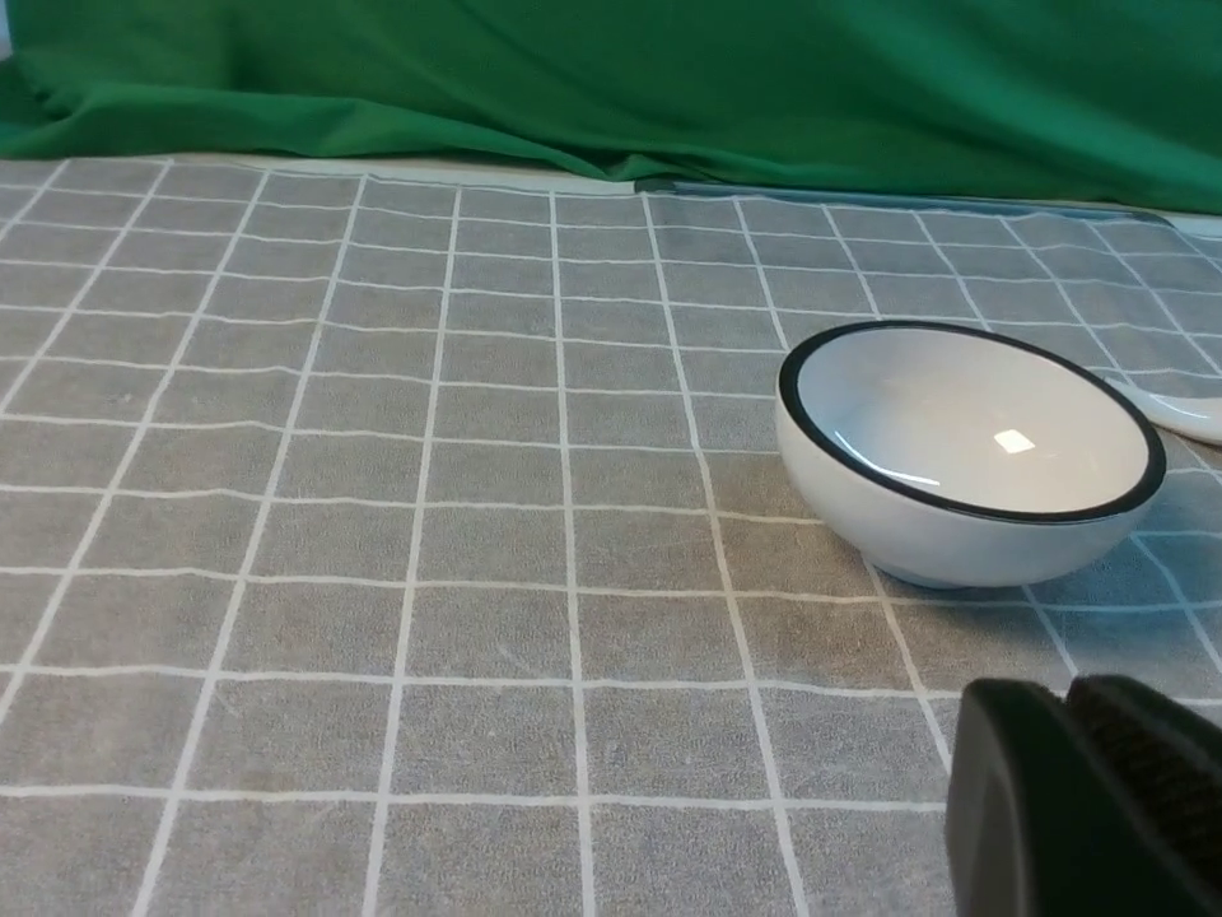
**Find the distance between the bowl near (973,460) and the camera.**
36.9 centimetres

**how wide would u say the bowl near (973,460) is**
10.9 centimetres

